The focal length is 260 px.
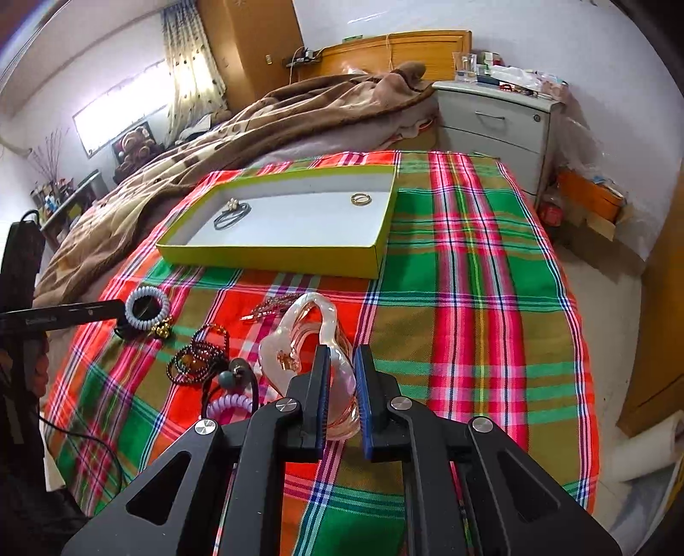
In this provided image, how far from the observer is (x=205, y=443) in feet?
0.184

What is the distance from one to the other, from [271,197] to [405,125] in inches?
24.92

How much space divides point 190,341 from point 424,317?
193mm

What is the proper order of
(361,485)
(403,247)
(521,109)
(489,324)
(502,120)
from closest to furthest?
(361,485) < (489,324) < (403,247) < (521,109) < (502,120)

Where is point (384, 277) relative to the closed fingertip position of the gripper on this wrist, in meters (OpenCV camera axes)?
(0.034, -0.044, 0.078)

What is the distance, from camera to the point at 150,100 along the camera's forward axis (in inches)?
59.60

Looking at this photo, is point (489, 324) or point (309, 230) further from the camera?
point (309, 230)

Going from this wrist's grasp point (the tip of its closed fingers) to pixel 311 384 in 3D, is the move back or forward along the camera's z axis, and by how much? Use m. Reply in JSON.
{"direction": "back", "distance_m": 0.041}

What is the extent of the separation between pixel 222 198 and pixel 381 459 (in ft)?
1.341

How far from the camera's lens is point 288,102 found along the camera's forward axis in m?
1.093

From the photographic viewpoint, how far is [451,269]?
0.198m

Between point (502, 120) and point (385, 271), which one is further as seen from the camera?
point (502, 120)

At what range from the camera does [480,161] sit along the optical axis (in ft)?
1.054

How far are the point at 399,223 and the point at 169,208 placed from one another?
1.844 feet

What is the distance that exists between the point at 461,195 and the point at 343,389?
0.254 m

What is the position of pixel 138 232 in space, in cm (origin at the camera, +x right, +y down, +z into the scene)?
(-48.5, -13.3, 48.7)

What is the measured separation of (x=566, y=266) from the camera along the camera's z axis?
738 mm

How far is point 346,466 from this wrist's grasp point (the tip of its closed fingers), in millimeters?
62

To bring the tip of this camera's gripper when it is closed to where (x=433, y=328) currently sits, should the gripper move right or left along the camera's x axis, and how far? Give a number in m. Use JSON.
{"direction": "right", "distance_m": 0.062}

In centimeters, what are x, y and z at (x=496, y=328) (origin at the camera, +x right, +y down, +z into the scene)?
(10.7, 2.8, 15.7)

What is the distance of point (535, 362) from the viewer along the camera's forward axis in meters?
0.133

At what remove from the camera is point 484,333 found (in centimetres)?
15.7

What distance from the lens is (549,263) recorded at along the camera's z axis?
0.178 m

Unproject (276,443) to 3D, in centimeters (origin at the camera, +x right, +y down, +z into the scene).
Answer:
(-1.7, 4.2, 6.1)

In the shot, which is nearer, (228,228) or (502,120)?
(228,228)

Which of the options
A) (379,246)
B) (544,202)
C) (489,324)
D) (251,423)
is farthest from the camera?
(544,202)

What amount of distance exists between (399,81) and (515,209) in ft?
2.549
